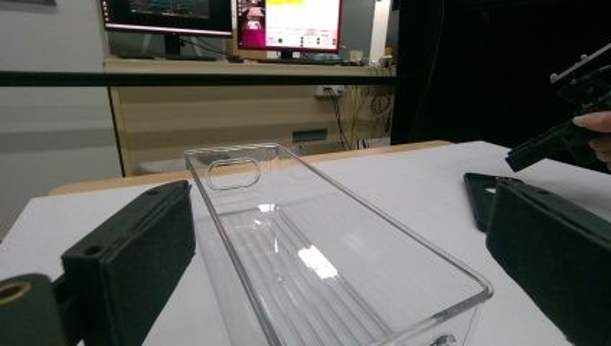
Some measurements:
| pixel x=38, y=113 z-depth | 111.7 cm |
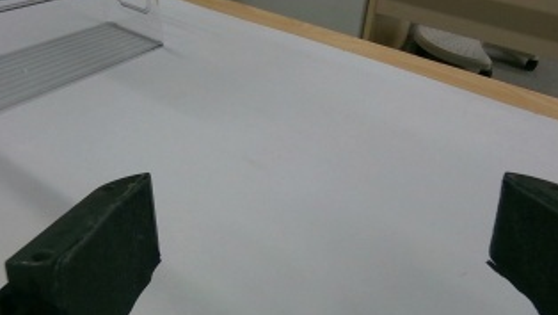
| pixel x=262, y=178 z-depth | 26.4 cm |
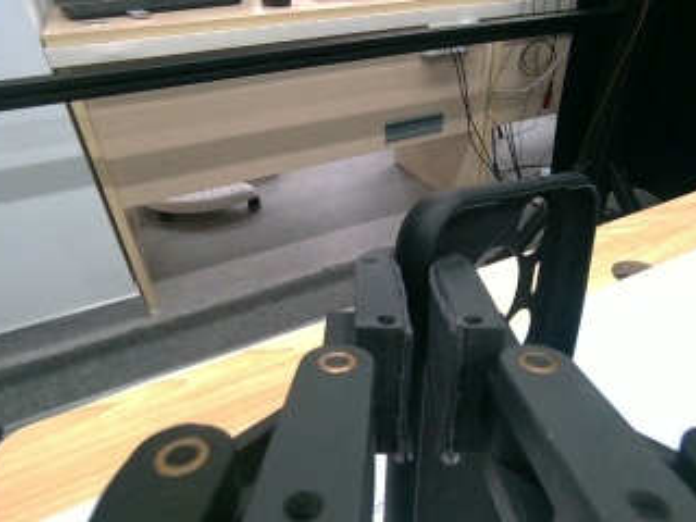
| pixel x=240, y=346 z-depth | 127.5 cm |
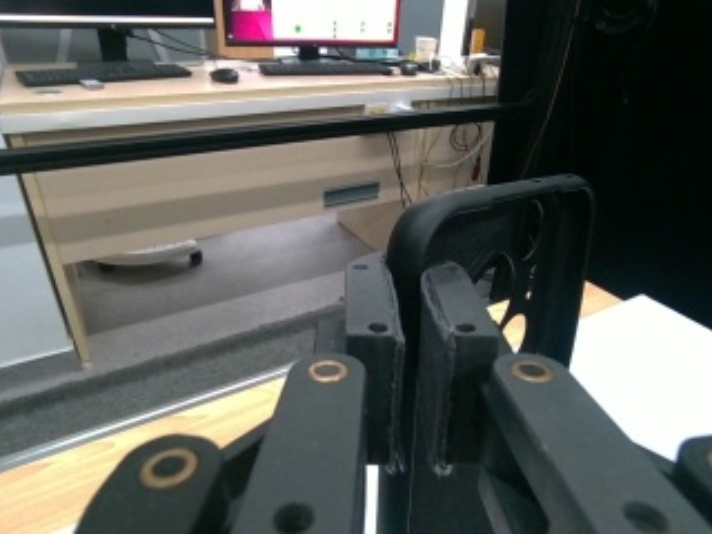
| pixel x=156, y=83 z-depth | 130.9 cm |
